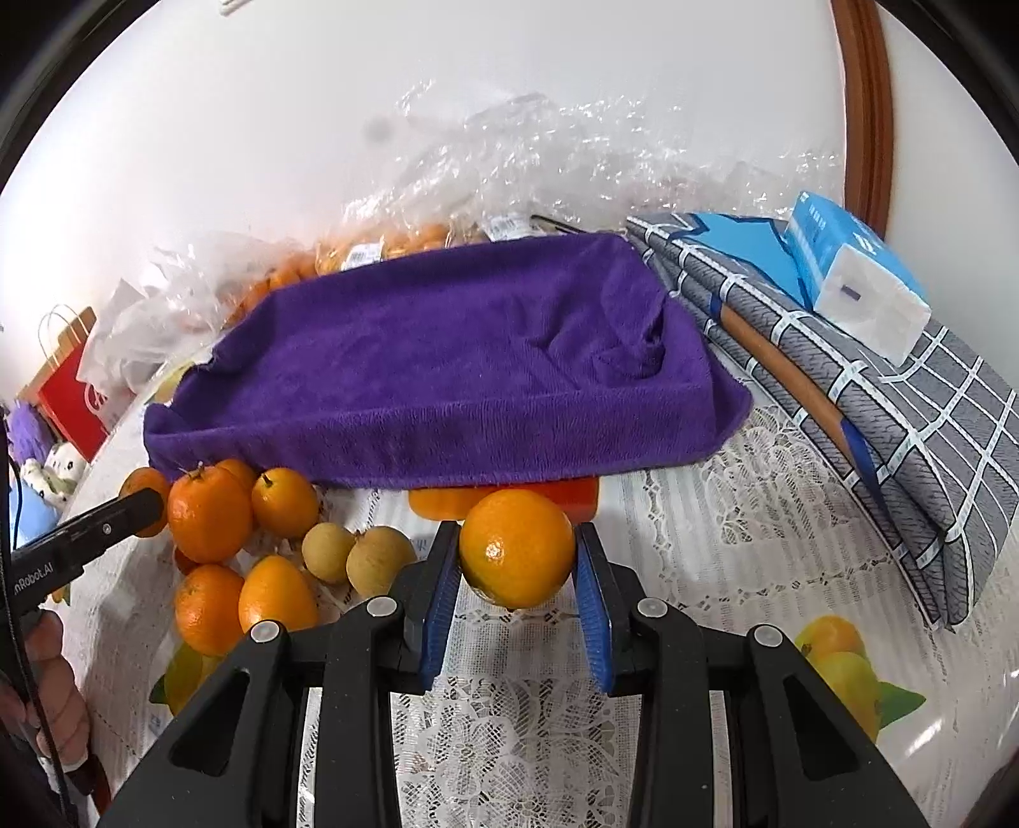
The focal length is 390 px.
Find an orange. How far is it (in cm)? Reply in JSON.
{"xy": [518, 550], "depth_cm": 10.5}
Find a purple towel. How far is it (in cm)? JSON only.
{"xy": [525, 360], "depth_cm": 21.8}
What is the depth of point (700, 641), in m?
0.065
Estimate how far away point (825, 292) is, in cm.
17.7
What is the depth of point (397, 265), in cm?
30.6
